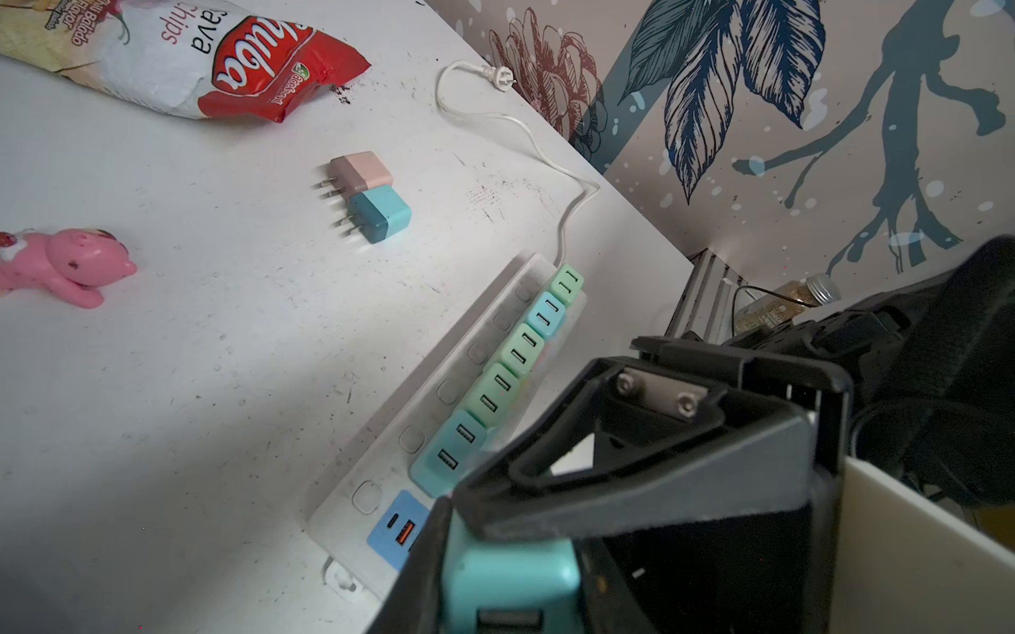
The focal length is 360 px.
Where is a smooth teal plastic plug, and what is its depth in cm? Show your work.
Pixel: (510, 581)
Endpoints: (441, 573), (579, 573)
Apparent size = 579 - 441 = 138 px
Physical size: about 2.6 cm
Depth = focal length * physical size / apparent size = 360 * 2.6 / 138 = 6.8 cm
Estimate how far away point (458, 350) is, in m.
0.29
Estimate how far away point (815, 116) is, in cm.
44.9
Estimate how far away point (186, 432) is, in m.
0.22
